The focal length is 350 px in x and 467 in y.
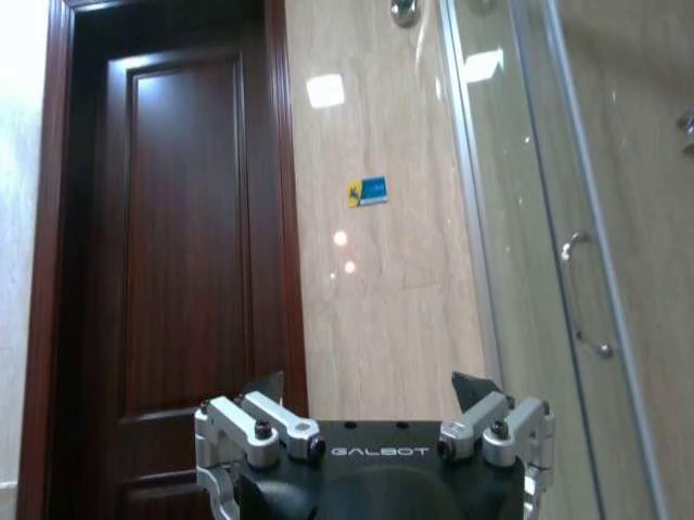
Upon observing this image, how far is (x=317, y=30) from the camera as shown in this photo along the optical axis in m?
1.152

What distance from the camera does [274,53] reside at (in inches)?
44.71

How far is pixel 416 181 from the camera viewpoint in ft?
3.429

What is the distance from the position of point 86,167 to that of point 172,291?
0.455 metres

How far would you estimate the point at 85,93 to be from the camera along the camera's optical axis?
1217 millimetres

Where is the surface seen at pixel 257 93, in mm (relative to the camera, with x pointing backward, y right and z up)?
(-1223, -325, 447)

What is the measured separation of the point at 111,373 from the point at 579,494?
1.251m

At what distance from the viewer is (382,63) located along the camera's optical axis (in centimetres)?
111.8

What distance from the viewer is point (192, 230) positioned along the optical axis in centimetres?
115.8

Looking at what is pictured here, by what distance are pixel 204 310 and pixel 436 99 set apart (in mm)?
877

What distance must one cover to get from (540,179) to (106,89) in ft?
4.689

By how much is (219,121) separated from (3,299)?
30.29 inches

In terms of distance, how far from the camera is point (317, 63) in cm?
113.4

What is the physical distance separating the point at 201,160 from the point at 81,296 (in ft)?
1.624

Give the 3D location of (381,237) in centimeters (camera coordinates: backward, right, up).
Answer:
(-102.5, 8.7, 6.0)

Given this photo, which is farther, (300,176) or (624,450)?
(300,176)

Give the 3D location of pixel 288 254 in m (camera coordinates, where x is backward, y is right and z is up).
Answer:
(-1.018, -0.179, 0.024)

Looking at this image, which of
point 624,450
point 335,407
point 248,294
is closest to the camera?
point 624,450

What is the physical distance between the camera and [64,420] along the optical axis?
1.020 meters

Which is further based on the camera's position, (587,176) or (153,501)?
(153,501)

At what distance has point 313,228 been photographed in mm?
1046

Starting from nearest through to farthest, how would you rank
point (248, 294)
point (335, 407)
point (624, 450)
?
point (624, 450) < point (335, 407) < point (248, 294)

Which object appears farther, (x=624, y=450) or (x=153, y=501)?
(x=153, y=501)
